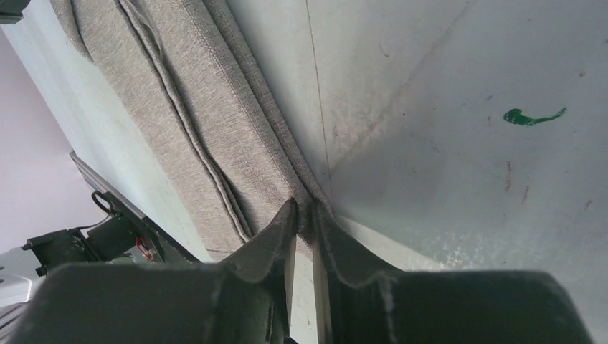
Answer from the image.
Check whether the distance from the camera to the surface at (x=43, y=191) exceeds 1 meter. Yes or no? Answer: No
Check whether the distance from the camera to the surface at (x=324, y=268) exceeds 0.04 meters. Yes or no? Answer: Yes
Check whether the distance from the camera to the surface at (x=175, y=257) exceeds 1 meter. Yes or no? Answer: No
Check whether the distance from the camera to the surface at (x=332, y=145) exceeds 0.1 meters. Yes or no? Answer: Yes
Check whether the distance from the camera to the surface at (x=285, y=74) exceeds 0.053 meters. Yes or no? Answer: Yes
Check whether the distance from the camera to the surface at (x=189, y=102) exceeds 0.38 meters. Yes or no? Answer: No
